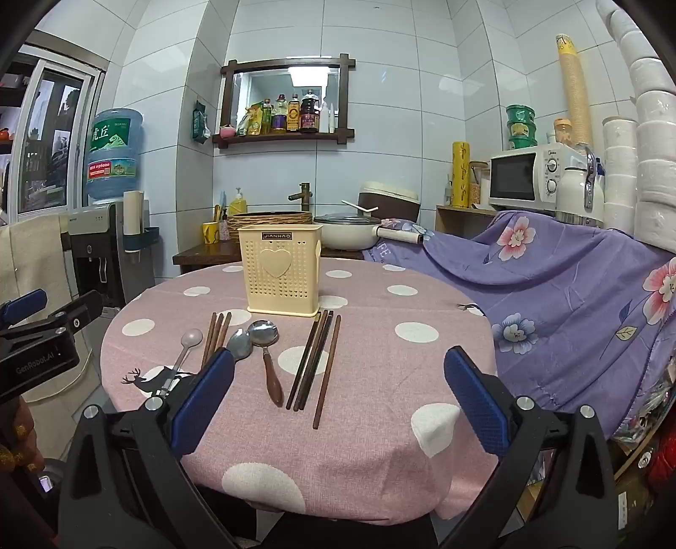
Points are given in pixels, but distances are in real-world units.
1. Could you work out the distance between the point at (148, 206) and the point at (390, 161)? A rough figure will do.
1.27 metres
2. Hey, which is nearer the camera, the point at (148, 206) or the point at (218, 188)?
the point at (148, 206)
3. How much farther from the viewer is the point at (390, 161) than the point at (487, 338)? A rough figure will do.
0.97 metres
